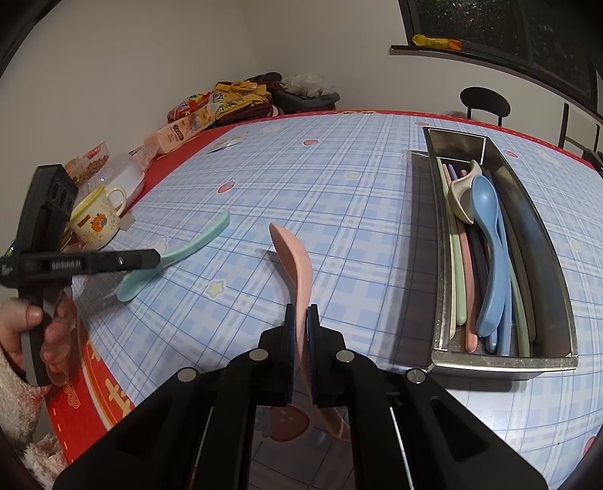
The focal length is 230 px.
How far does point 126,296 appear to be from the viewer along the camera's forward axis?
18.6 cm

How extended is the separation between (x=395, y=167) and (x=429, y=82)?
1.039 m

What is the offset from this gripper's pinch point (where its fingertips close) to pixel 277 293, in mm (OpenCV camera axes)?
(-17, -6, 37)

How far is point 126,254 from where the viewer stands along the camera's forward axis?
0.163 m

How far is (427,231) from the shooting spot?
0.569 ft

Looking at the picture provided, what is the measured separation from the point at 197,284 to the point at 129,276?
8.1 cm

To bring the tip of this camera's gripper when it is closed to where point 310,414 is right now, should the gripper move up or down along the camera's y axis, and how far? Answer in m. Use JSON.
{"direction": "down", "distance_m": 0.052}

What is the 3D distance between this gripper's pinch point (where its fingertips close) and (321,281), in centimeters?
4.1

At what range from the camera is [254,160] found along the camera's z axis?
1.164 feet

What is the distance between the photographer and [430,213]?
18.7 centimetres

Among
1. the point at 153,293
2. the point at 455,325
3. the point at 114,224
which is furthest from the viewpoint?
the point at 114,224

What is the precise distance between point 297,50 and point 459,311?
1.371 meters

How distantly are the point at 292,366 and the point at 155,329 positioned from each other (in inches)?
5.98

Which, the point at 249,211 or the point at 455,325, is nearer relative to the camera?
the point at 455,325

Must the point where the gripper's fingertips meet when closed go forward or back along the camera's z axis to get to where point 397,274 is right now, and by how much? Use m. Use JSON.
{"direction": "forward", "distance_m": 0.024}

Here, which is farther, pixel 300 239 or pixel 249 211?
pixel 249 211

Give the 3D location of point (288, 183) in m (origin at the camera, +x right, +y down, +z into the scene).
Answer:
(-0.014, -0.080, 0.272)

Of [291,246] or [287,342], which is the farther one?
[291,246]

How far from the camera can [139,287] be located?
7.80 inches

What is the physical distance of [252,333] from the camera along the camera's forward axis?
14.7 cm

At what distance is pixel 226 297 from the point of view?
0.172 meters

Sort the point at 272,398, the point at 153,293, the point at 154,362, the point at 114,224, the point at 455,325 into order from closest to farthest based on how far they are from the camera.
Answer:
the point at 272,398, the point at 455,325, the point at 154,362, the point at 153,293, the point at 114,224

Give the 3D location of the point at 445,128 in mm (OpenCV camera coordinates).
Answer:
(273, -229, 328)

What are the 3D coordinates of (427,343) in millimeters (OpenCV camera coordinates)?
(75, 55, 115)

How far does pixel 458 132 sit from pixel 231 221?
11.92 inches

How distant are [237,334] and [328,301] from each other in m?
0.066

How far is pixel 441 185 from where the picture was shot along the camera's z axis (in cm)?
14.9
